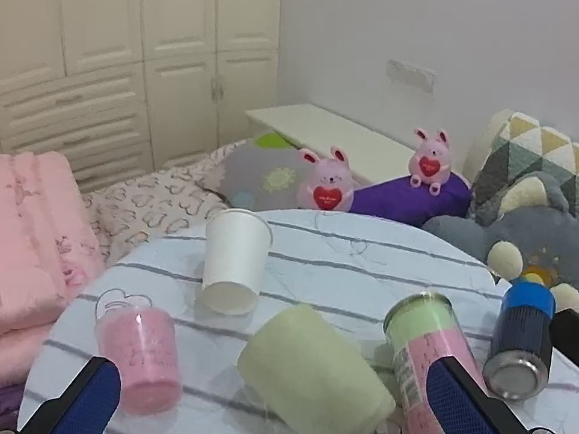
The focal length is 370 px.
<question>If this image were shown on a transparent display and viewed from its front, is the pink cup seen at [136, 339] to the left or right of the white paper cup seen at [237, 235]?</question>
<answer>left</answer>
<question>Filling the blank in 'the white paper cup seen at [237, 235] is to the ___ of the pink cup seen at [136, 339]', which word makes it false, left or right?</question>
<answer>left</answer>
